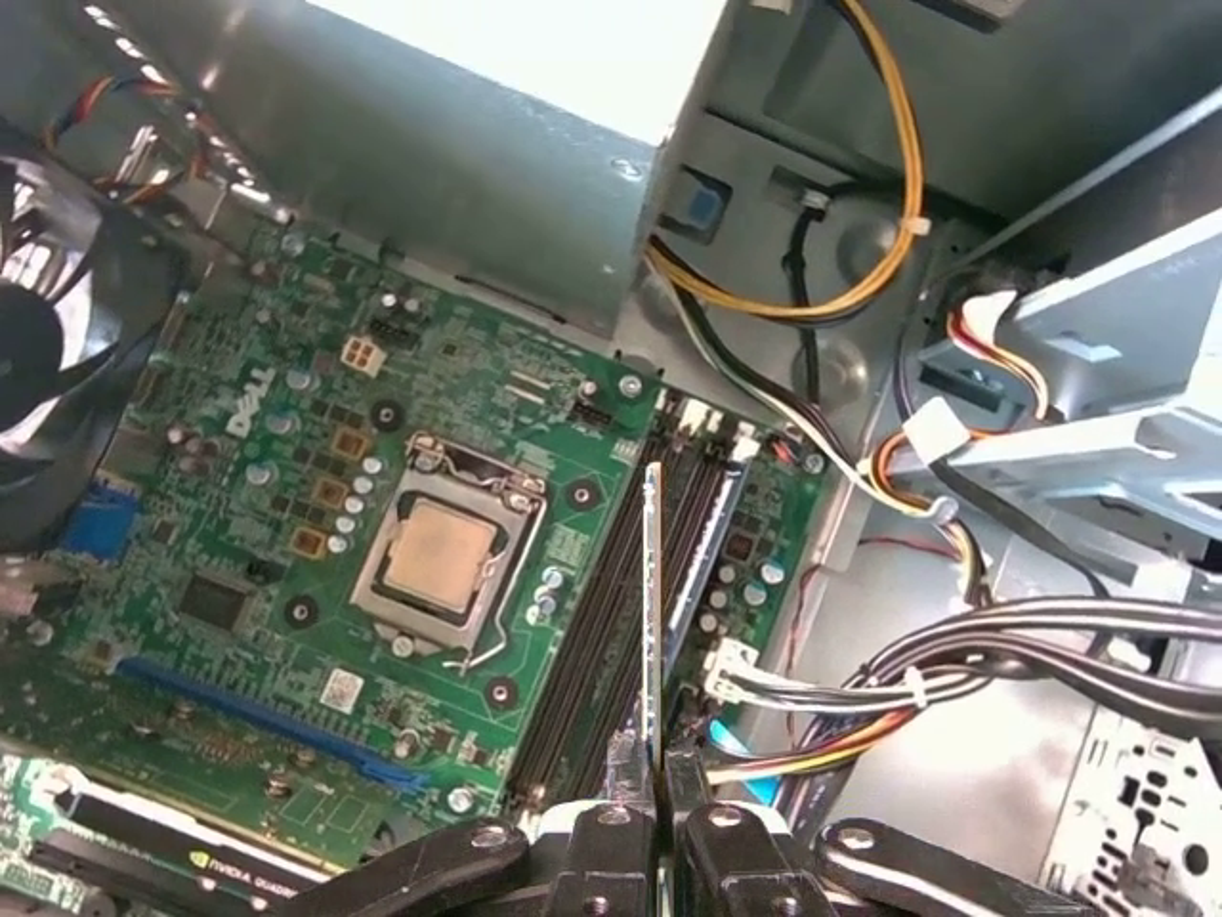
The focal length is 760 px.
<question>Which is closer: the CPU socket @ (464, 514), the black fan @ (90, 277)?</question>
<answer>black fan</answer>
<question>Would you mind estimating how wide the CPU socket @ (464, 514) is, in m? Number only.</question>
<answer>0.050</answer>
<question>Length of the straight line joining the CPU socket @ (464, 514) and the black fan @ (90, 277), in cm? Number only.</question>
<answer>12.8</answer>
